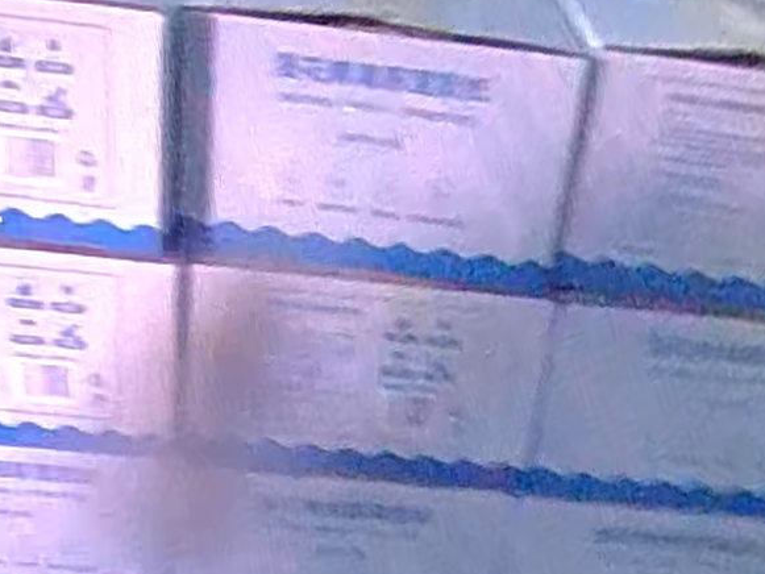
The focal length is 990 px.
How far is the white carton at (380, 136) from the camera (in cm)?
50.0
